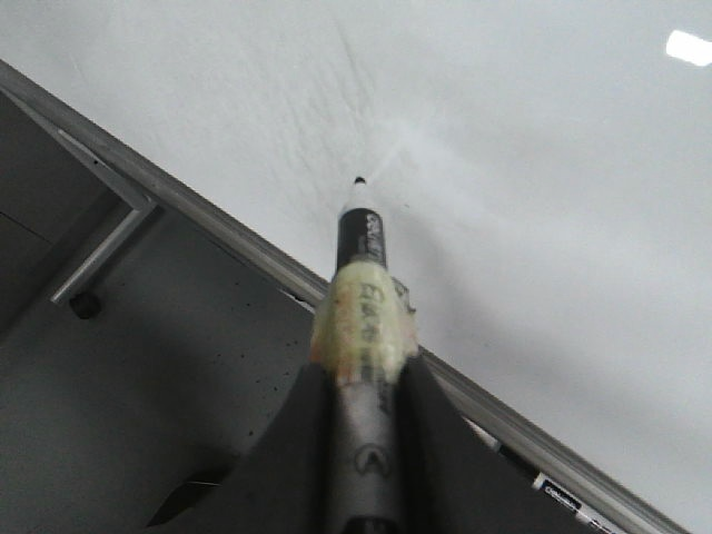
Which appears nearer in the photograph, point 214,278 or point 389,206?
point 389,206

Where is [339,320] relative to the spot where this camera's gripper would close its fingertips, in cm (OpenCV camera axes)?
(-0.5, -1.7, 0.8)

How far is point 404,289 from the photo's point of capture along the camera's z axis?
0.146 m

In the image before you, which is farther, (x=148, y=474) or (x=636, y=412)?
(x=148, y=474)

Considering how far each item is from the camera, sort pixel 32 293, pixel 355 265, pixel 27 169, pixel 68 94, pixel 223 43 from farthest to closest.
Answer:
pixel 32 293, pixel 27 169, pixel 68 94, pixel 223 43, pixel 355 265

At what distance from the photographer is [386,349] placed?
117 millimetres

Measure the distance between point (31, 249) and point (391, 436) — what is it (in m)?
1.344

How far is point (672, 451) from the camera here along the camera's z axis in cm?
22.7

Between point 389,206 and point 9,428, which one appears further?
point 9,428

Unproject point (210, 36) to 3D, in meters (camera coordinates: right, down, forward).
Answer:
(-0.078, -0.115, 0.287)

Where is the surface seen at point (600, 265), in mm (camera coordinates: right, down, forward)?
(94, 4, 215)

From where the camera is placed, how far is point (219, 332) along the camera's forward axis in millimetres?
1223

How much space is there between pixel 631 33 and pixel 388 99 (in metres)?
0.098

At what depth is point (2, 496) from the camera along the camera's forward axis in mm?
1148

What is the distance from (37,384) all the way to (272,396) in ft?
1.792

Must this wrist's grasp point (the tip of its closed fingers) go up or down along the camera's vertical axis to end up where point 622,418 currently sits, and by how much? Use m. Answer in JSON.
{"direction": "down", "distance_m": 0.038}

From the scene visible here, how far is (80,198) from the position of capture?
124.6 centimetres

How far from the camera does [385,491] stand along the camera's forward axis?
0.091 m

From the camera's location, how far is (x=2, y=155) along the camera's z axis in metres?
1.050

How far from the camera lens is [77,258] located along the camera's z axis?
1320 millimetres

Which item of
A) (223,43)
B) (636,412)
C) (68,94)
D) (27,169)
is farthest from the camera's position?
(27,169)

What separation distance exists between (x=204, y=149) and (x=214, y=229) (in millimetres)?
49

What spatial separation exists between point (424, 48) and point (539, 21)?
1.86 inches

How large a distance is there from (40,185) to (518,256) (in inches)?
46.67

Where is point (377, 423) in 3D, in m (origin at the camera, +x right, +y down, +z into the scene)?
(0.003, 0.031, 0.101)

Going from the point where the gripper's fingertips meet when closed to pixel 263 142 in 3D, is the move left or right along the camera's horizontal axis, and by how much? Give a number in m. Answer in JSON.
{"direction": "left", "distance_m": 0.053}

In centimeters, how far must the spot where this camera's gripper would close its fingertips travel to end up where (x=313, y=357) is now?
1.8
